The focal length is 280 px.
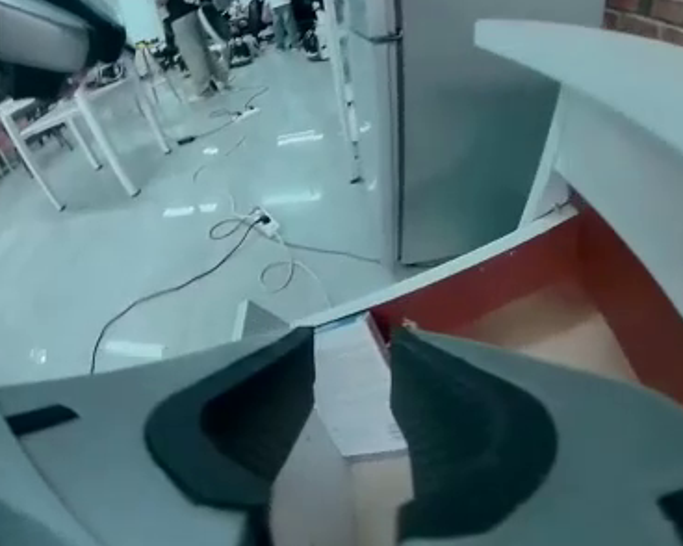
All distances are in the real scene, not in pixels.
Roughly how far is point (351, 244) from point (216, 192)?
79.9 cm

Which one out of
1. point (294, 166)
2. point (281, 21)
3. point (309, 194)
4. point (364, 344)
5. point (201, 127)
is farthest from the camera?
point (281, 21)

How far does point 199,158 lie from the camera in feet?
5.108

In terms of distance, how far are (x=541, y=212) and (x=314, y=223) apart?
0.961 metres

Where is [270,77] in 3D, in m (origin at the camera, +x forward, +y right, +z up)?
(2.611, -0.863, 2.198)

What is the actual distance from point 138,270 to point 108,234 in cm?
41.5

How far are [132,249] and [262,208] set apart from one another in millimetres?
642

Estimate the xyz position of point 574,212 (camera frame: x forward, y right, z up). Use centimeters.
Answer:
(17.6, 18.2, 3.6)

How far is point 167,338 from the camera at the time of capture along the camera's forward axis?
86.2 centimetres

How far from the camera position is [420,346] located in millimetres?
108

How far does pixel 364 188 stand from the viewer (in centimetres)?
119.4

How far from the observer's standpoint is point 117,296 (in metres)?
0.976

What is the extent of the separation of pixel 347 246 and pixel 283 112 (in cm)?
149.1

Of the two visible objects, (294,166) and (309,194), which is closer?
(309,194)

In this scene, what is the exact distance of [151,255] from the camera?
1.092 metres

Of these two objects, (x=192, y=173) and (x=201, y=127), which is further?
(x=201, y=127)

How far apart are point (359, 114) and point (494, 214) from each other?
525mm

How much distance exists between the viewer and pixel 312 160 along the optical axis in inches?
54.57

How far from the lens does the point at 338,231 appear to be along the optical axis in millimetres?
1062

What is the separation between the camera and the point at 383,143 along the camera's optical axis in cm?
53.8

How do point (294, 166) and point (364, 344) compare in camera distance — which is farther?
point (294, 166)

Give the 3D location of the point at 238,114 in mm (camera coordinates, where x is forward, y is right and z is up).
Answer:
(1961, -878, 1265)

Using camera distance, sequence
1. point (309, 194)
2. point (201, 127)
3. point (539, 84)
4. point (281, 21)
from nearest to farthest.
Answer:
point (539, 84) < point (309, 194) < point (201, 127) < point (281, 21)
